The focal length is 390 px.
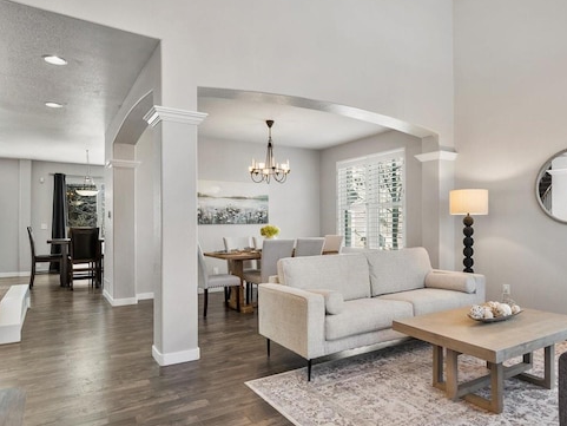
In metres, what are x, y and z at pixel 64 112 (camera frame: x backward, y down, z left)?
(-5.63, -1.33, 2.91)

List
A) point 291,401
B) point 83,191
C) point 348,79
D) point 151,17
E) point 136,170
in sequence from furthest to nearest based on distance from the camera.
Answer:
point 83,191
point 136,170
point 348,79
point 151,17
point 291,401

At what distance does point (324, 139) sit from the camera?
7539mm

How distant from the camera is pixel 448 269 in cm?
491

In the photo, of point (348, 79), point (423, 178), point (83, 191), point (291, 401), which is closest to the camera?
point (291, 401)

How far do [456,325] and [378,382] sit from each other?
0.70 m

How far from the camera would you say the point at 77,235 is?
24.3ft

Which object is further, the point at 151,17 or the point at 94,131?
the point at 94,131

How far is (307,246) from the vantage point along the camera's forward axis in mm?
5435

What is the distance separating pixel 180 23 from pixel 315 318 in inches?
104

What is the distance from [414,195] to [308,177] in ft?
8.74

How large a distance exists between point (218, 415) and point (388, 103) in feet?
12.0

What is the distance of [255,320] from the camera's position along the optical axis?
15.8 feet

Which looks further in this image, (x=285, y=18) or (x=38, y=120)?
(x=38, y=120)

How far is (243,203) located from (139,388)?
502cm

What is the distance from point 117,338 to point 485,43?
546 cm

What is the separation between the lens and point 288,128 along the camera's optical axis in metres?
6.69

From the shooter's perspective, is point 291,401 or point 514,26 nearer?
point 291,401

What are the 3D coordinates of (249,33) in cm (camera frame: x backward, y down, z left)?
(-368, -163, 30)

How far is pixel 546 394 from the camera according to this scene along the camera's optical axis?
2.43 m

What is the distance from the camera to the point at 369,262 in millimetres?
3820

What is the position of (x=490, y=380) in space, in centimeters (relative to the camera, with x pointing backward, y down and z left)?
(-242, 110, -136)

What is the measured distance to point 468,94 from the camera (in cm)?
492
